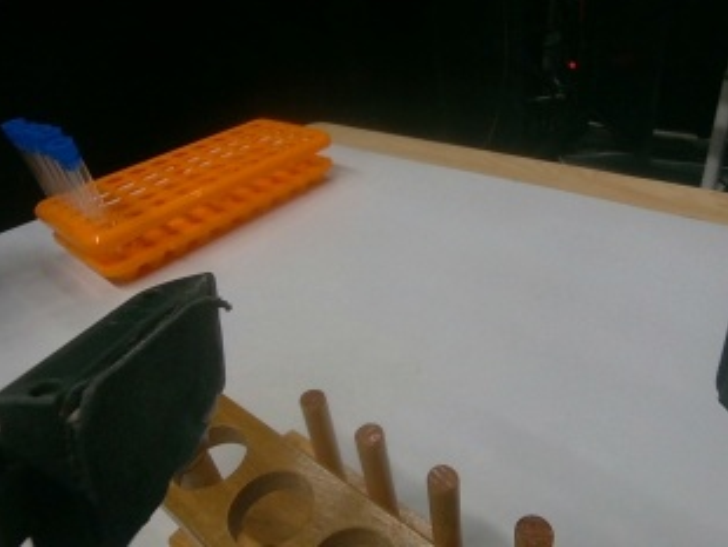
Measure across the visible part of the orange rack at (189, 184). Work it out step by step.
Actual span ≈ 23.4 cm
Opposite edges: (69, 248), (325, 149)
Span in pixels = √((325 - 69)² + (248 - 149)²) = 274 px
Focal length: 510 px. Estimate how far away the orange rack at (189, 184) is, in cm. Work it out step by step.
Distance = focal length × actual span / span in pixels = 510 × 23.4 / 274 = 43.6 cm
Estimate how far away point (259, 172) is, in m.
0.46
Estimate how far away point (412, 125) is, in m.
1.71
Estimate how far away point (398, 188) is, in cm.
49.9
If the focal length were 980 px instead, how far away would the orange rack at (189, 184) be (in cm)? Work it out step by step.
Distance = focal length × actual span / span in pixels = 980 × 23.4 / 274 = 83.7 cm
